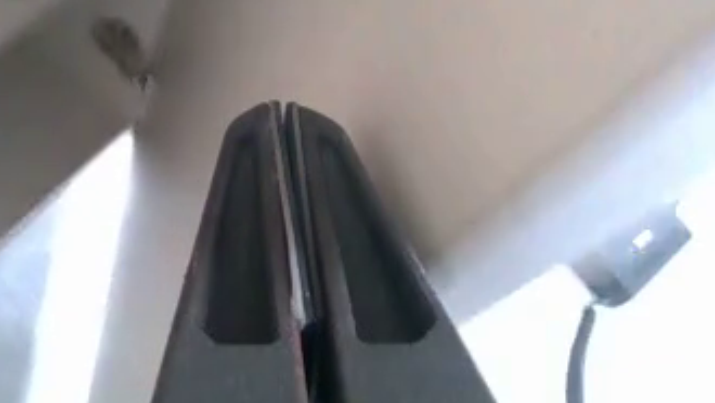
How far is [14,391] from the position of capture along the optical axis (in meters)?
0.637

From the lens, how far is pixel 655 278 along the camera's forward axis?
1.033 metres

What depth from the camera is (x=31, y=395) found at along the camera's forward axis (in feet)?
2.107

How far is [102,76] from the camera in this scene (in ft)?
2.109

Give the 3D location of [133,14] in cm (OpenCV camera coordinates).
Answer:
(-18.9, -15.8, 56.8)

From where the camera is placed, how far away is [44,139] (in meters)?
0.600

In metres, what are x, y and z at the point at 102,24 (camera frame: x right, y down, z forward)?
(-0.225, -0.156, 0.592)

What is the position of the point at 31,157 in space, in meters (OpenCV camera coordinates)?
(-0.290, -0.039, 0.590)

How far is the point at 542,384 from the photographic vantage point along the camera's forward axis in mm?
904

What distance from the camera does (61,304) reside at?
2.285ft

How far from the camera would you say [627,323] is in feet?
3.326

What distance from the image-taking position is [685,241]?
3.632ft
